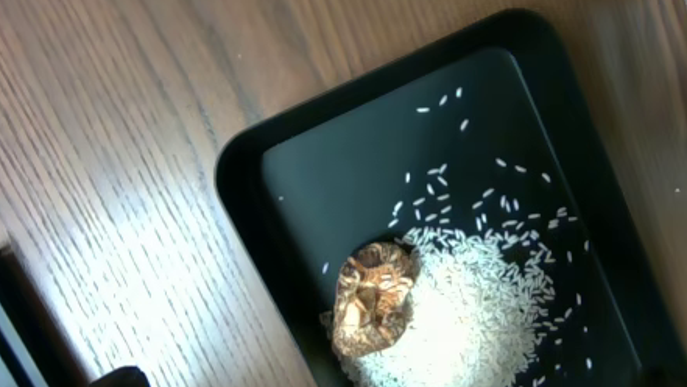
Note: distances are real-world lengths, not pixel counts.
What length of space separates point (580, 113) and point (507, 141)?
44 mm

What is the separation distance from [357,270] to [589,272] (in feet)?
0.471

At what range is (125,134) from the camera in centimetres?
28.8

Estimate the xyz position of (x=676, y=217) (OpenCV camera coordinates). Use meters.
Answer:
(0.208, 0.015, 0.296)

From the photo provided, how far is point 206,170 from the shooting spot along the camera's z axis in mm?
291

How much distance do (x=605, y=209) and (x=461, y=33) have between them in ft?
0.420

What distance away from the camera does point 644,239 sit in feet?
0.973

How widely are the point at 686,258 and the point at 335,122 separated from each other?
0.235 m

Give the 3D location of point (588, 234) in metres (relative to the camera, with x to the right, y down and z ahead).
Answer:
(0.148, 0.025, 0.292)

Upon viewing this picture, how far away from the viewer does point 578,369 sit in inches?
11.78

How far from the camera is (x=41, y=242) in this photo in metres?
0.292

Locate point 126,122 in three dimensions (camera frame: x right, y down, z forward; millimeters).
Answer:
(-117, -38, 288)

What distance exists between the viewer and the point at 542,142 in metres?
0.288

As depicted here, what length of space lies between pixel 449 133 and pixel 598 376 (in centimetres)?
18.0

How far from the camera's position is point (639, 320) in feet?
0.942

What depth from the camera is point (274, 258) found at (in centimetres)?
28.8

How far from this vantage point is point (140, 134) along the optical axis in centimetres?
28.8

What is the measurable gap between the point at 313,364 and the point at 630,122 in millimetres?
234
